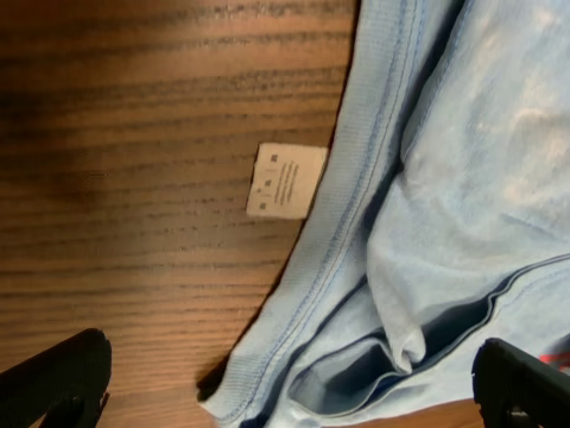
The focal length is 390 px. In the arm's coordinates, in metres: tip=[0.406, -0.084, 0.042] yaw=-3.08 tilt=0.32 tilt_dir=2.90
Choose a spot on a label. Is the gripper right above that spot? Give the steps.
Label: pixel (289, 165)
Spot straight below the gripper: (248, 235)
Error right in the picture: about 0.015 m
Error up in the picture: about 0.025 m
Picture right, in the arm's axes = (cos(yaw), sin(yaw)) = (cos(-3.08), sin(-3.08)) = (-0.998, -0.062)
Picture up, in the arm's axes = (-sin(yaw), cos(yaw)) = (0.062, -0.998)
Move = error right * picture right + error up * picture up = 0.015 * (-0.998, -0.062) + 0.025 * (0.062, -0.998) = (-0.013, -0.026) m
Target = tip + move = (0.406, -0.084) + (-0.013, -0.026) = (0.393, -0.110) m
Distance to move = sqrt((-0.013)^2 + (-0.026)^2) = 0.029 m
Lined up (within 0.02 m)? 0.029 >= 0.02, so no
